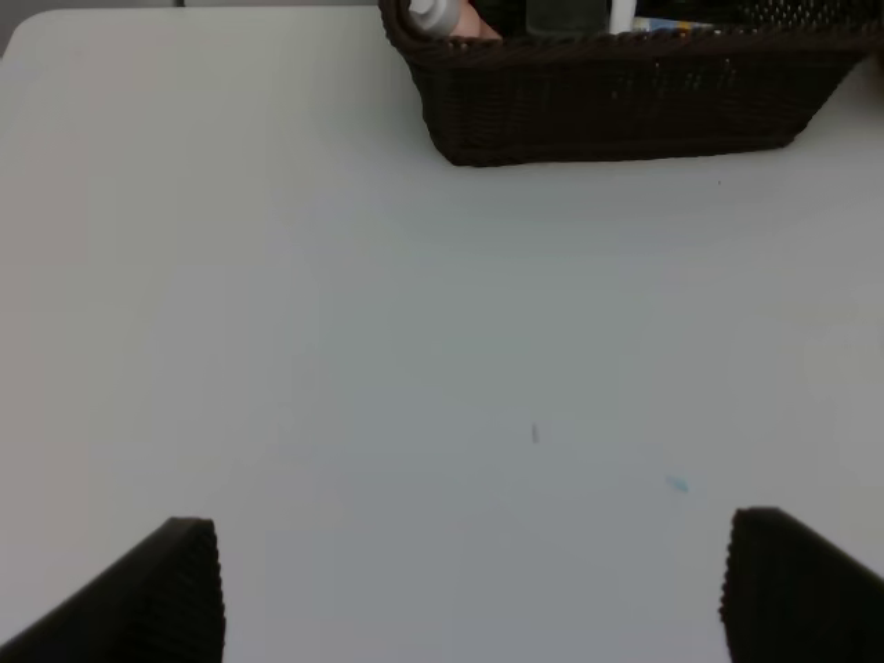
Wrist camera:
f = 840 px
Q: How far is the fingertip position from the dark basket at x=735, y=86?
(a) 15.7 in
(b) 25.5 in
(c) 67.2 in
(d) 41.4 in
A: a
